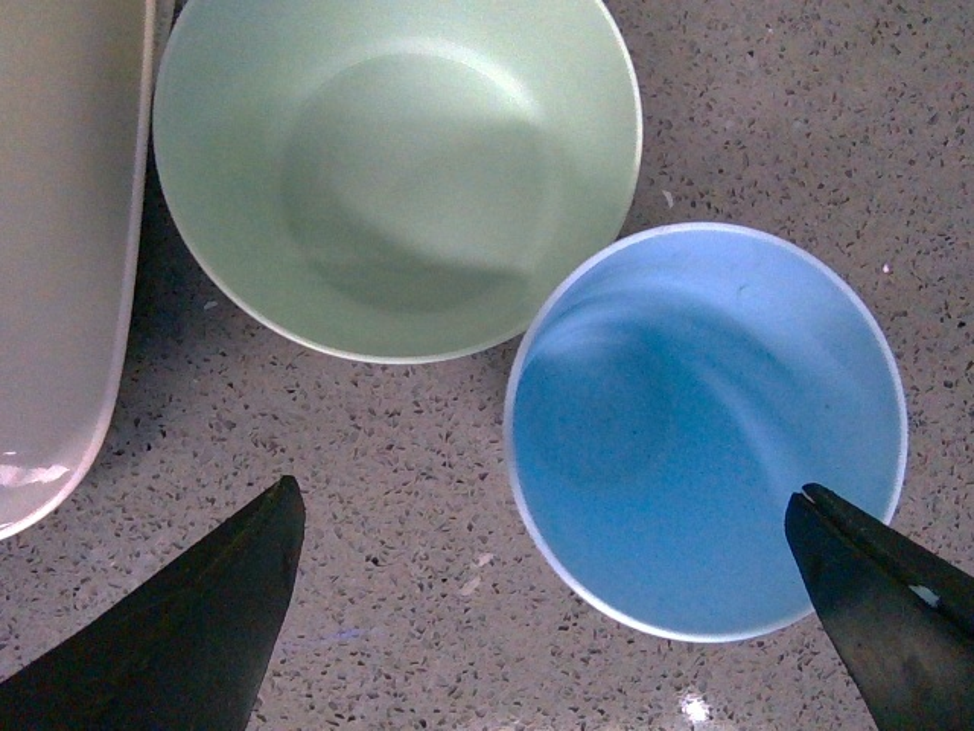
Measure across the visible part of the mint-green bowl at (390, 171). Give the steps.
Physical size ≈ 11.3 cm
Edge pixels: (162, 181), (635, 181)
Apparent size = 635 − 162 = 473 px
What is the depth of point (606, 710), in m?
0.188
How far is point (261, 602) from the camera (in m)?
0.085
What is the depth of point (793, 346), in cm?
13.4
